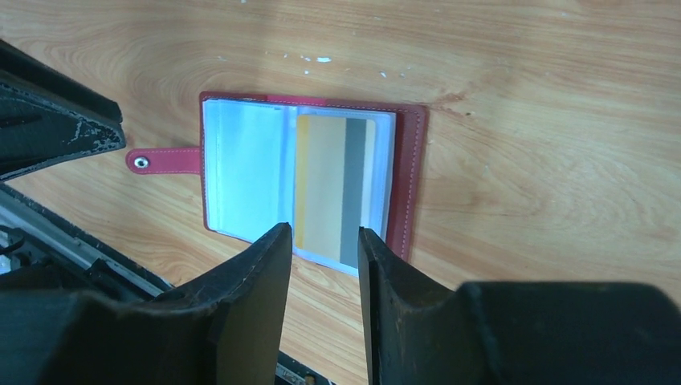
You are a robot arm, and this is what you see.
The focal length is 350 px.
Prompt: Which border of the image, right or left, is farther from the red cover at pixel (x=169, y=160)?
Response: right

Prompt: Is the red cover at pixel (x=169, y=160) closer to the image's right edge than to its left edge?
Response: no

